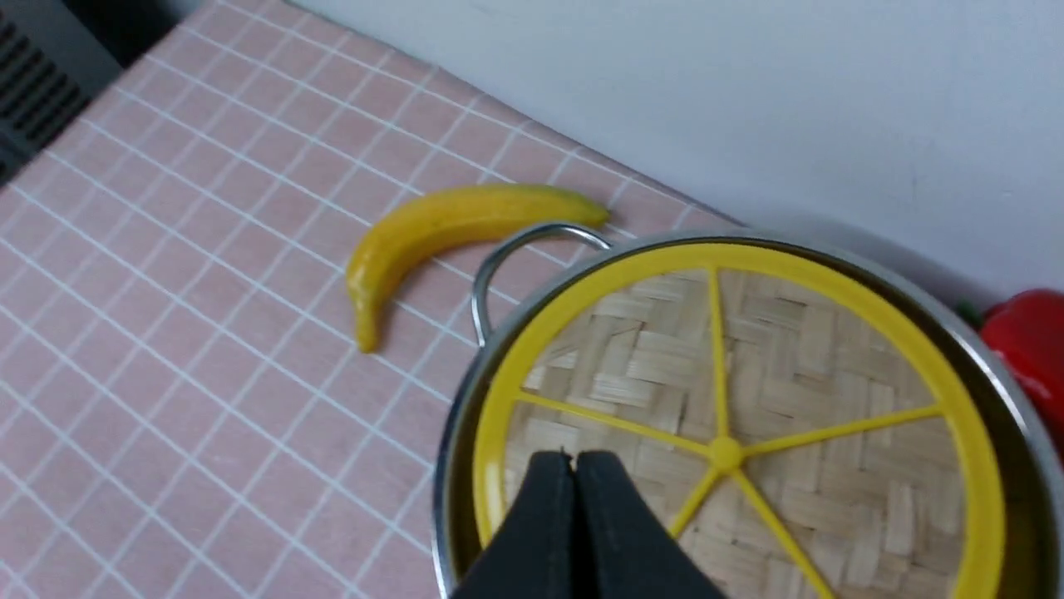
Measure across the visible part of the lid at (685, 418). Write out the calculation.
True size ≈ 20.8 cm
Edges: (482, 412), (984, 428)
Size in pixels = √((984 - 482)² + (428 - 412)²) = 502 px
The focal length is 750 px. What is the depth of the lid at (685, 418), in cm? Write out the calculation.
Distance = focal length × true size / size in pixels = 750 × 20.8 / 502 = 31.1 cm
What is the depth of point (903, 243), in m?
0.410
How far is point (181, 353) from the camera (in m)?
0.545
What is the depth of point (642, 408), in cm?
31.6
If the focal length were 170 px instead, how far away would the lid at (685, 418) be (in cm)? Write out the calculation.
Distance = focal length × true size / size in pixels = 170 × 20.8 / 502 = 7.0 cm
